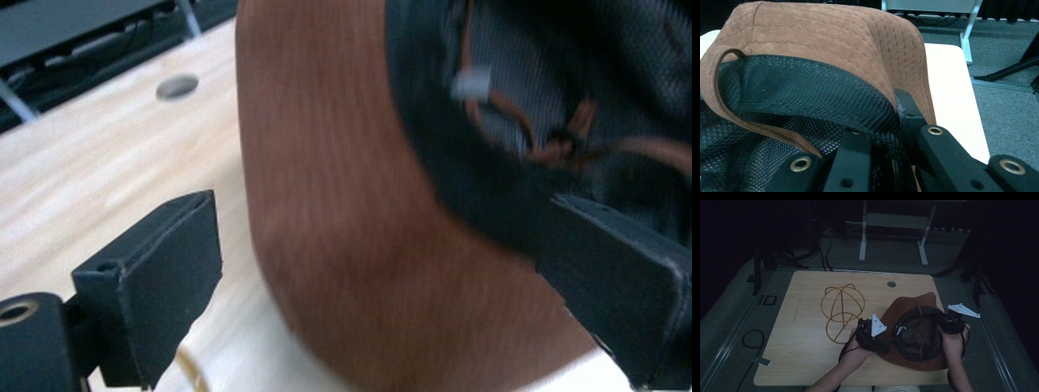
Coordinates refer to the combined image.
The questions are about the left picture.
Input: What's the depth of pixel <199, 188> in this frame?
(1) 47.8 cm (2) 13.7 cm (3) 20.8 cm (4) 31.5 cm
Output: (4)
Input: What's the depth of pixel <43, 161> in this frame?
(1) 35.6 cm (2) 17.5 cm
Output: (1)
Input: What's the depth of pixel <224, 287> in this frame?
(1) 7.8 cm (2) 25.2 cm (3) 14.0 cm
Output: (2)
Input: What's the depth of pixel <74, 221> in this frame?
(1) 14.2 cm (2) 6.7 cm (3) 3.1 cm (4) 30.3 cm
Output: (4)
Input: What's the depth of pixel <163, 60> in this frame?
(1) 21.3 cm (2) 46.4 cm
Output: (2)
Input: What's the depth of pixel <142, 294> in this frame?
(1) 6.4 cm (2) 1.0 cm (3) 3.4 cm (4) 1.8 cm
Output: (1)
